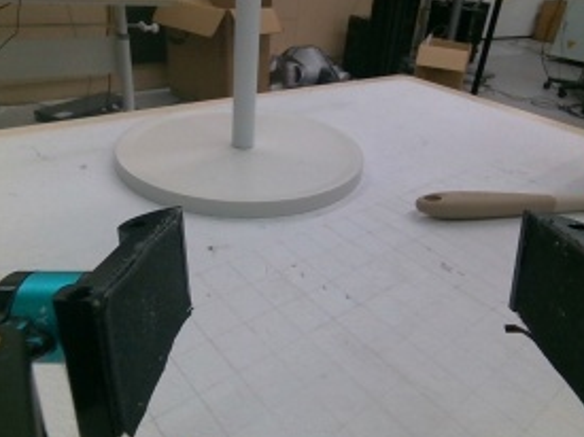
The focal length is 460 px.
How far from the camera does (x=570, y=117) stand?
2842 mm

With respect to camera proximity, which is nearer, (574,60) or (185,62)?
(185,62)

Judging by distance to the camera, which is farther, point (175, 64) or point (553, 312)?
point (175, 64)

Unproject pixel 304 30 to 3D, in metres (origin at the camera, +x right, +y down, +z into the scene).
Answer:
(0.086, -1.239, 3.021)

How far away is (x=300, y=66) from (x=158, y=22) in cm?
75.6

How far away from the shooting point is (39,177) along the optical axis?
349mm

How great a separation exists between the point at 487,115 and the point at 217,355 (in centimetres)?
50.8

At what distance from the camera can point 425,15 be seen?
3.43m

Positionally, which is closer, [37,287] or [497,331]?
[37,287]

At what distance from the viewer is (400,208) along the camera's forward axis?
0.35 m

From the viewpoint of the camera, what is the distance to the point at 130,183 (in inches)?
13.40

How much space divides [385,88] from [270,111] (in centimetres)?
22.2

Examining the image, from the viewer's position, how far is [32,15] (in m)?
1.93

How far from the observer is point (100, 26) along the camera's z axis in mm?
2082

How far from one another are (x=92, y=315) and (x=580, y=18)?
13.744 feet

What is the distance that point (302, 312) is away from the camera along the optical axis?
24.2 centimetres

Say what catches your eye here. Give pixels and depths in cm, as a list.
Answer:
- spatula (493, 206): 34.0 cm

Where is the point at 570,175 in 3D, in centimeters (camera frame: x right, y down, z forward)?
(26.8, -4.2, 43.3)
